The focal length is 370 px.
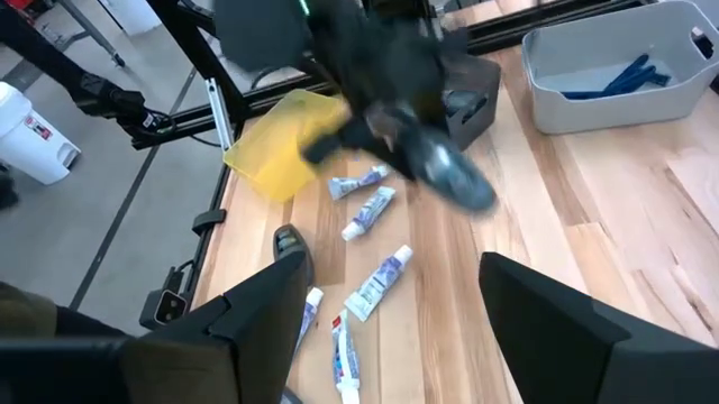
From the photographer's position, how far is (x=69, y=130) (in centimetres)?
309.0

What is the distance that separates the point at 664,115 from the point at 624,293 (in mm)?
246

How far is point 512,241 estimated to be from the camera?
425 millimetres

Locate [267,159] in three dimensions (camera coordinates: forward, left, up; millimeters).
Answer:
(636, 160, 78)

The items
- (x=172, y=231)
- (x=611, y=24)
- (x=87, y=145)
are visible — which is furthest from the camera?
(x=87, y=145)

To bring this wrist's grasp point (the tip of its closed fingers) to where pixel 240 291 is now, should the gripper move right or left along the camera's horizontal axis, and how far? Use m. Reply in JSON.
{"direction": "left", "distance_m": 0.036}

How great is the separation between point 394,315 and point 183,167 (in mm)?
2297

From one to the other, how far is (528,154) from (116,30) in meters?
5.027

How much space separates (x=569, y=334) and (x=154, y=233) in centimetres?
231.1

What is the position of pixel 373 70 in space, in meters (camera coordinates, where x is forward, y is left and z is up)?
(0.269, -0.010, 0.099)

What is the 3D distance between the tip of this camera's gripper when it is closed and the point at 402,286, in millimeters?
337

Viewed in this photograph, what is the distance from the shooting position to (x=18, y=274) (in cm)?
219.3

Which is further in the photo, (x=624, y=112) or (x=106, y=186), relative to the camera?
(x=106, y=186)

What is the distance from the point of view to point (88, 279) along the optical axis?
6.486ft

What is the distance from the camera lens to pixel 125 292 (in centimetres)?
183.0

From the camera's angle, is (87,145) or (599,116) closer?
(599,116)

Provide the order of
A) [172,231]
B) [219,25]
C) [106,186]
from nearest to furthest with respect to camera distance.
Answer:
[219,25]
[172,231]
[106,186]

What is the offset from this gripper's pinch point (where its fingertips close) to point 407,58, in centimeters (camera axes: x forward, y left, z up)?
(14.7, -2.3, 12.1)

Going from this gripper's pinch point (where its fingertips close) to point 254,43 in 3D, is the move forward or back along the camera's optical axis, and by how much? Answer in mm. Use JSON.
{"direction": "forward", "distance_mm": 119}

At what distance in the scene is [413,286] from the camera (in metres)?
0.430

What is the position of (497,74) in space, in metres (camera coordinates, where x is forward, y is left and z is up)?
(0.490, -0.185, 0.176)

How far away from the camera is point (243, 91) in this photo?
0.829 meters

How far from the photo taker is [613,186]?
0.426 metres

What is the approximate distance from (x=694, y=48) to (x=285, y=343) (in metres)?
0.605

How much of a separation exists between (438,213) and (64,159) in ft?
10.736

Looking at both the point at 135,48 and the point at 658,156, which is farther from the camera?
the point at 135,48

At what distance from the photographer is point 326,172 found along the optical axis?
594 mm
